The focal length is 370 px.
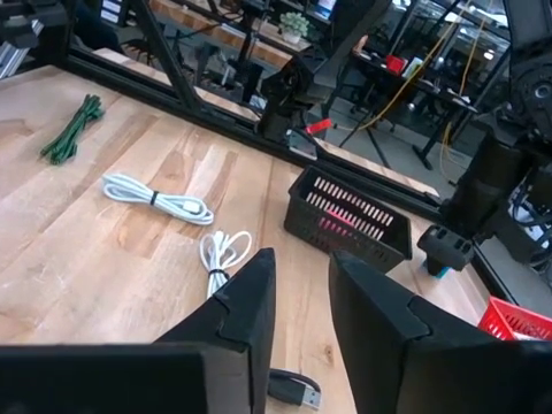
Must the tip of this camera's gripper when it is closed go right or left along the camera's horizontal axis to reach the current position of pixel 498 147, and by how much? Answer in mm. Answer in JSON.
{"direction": "right", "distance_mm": 227}

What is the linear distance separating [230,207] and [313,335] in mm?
184

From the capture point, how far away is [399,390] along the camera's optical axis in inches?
2.54

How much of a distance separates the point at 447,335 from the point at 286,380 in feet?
0.749

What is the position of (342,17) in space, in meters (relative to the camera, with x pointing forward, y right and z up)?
(0.523, 0.093, 0.266)

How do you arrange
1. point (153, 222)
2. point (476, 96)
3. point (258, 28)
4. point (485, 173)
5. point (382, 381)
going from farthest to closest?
point (476, 96) → point (258, 28) → point (485, 173) → point (153, 222) → point (382, 381)

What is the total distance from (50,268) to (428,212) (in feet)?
1.941

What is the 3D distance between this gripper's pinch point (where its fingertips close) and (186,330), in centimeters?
5.4

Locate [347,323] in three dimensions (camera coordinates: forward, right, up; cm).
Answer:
(8.9, 1.7, -2.7)

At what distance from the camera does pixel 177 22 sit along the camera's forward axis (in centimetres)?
147.6

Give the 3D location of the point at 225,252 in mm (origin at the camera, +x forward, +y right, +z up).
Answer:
(376, -50, -45)

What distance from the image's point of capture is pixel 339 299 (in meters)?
0.094

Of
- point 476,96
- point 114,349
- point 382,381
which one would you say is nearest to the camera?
point 114,349

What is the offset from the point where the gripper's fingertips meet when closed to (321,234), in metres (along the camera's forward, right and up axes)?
(0.329, 0.043, -0.013)

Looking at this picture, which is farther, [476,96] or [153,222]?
[476,96]

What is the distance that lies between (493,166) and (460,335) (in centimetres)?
40.9

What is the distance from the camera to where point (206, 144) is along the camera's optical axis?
0.560 m

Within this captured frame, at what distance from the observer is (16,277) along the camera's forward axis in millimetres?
261

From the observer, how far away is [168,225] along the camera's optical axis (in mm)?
374

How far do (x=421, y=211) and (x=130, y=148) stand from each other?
0.493 m

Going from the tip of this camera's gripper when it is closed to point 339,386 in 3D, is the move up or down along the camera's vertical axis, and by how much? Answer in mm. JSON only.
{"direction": "down", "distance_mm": 126}

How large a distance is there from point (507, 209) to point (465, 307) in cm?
13.7

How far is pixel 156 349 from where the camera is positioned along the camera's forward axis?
35 mm

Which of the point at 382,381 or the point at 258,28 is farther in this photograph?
the point at 258,28

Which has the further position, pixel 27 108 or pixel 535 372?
pixel 27 108

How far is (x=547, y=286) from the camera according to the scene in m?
2.870

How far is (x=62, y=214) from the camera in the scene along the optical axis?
328 millimetres
